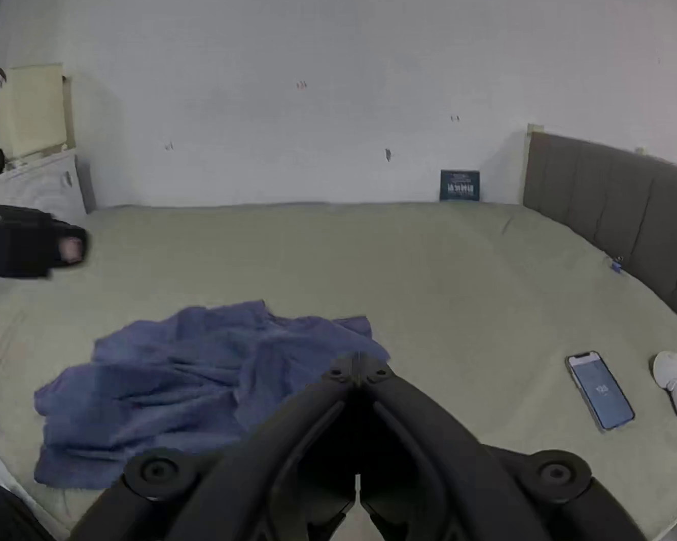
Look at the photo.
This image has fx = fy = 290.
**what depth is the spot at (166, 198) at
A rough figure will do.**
about 121 cm

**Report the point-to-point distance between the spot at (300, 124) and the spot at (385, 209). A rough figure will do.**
about 48 cm

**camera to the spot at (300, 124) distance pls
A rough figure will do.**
about 103 cm

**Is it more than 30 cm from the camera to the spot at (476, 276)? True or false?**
true

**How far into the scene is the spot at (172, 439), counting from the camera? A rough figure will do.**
about 27 cm

